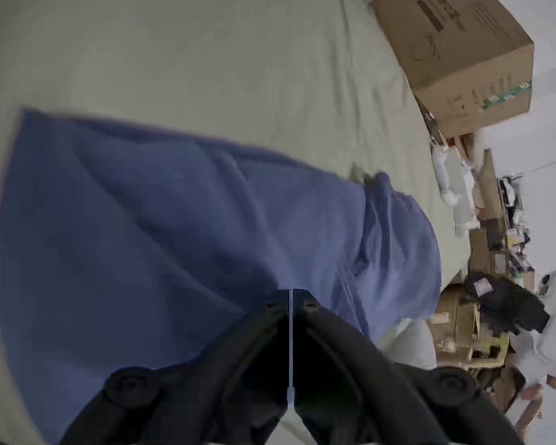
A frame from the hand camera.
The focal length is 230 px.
### Estimate the real-world distance between the spot at x=275, y=85 and the spot at x=172, y=158. Use mm.
About 121 millimetres.

### How far off is the spot at x=269, y=158 from whoever took this picture in mm?
About 165 millimetres.

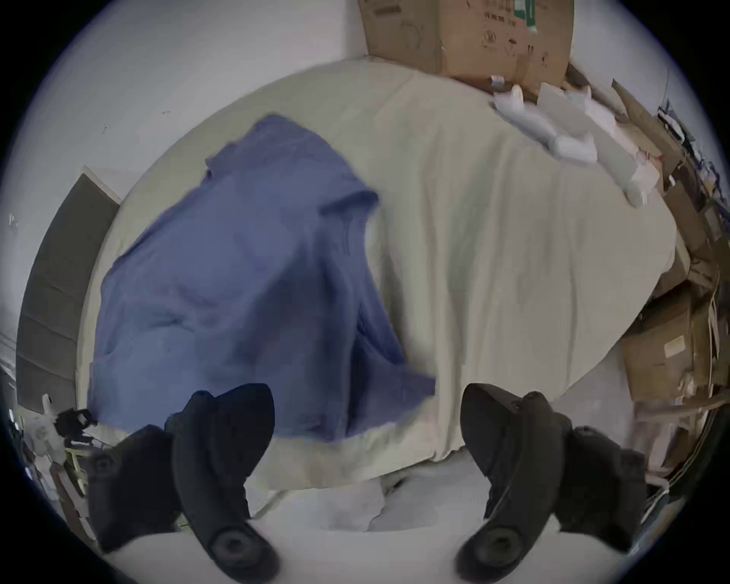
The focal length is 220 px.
### Estimate the real-world distance between the spot at x=176, y=305 and the spot at x=424, y=322. Use mm.
About 306 millimetres.

### How far off is the spot at x=291, y=166 from whoever took this picture in mm?
About 279 millimetres.

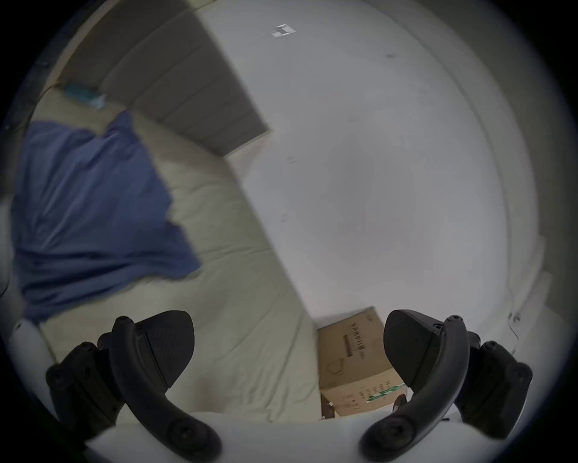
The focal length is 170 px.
### Estimate the real-world distance between the spot at x=184, y=272 and the spot at x=286, y=161. Use mm.
About 969 millimetres.

### How far off is the spot at x=258, y=313 from whoever took this picture in mm?
About 554 millimetres.

